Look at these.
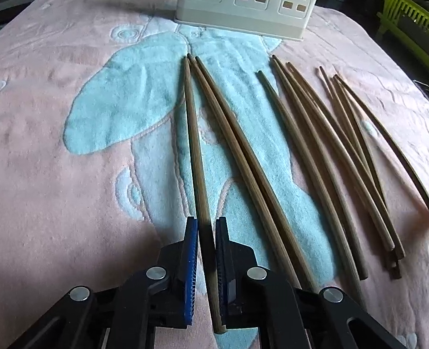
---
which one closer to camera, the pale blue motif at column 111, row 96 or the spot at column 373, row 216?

spot at column 373, row 216

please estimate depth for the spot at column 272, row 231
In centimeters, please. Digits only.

14.5

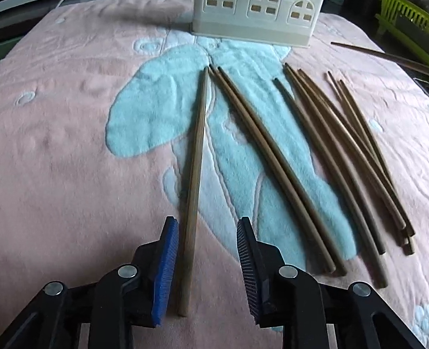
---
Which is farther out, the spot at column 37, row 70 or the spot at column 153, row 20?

spot at column 153, row 20

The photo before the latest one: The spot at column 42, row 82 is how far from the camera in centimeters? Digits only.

18.7

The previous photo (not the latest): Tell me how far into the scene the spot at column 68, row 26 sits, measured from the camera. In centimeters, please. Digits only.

25.6

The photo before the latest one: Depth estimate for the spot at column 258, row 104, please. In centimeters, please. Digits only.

21.4

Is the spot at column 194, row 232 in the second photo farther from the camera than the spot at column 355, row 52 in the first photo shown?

No.

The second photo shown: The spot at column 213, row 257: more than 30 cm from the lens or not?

No.

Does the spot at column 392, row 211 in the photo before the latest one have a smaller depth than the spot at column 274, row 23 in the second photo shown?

Yes.

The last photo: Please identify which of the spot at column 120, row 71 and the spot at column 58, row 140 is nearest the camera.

spot at column 58, row 140

